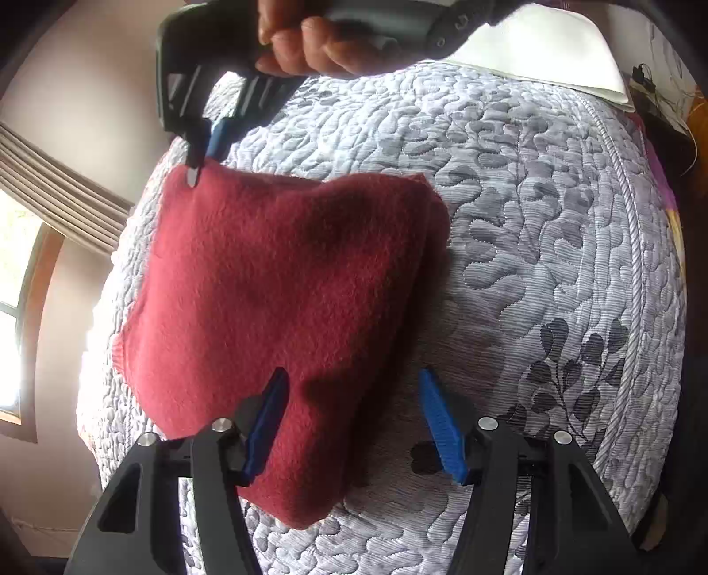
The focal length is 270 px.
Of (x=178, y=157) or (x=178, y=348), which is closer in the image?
(x=178, y=348)

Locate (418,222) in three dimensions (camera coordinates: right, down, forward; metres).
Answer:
(0.034, -0.041, 0.136)

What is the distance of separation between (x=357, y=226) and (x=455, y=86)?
0.816 ft

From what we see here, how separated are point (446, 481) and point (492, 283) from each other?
0.130m

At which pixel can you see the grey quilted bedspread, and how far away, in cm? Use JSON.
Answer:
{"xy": [531, 221], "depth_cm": 15.7}

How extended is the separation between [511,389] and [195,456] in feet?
0.539

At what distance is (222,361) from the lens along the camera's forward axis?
0.480 ft

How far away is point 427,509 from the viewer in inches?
5.27

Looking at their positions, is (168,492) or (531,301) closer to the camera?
(168,492)

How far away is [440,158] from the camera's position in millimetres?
191

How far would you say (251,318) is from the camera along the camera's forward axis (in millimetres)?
146

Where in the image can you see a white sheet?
(553, 48)

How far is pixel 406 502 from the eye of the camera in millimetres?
140

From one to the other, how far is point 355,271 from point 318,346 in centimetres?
4.2

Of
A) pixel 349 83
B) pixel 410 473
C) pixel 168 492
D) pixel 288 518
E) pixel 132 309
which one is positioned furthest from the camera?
pixel 349 83

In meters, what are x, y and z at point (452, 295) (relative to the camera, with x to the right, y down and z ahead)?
(0.063, -0.004, 0.166)

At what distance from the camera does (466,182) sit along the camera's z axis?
181 millimetres

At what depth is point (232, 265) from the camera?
151 mm

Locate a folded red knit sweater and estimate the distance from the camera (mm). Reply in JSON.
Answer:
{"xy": [282, 300], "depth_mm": 144}

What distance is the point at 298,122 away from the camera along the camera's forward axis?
0.839ft
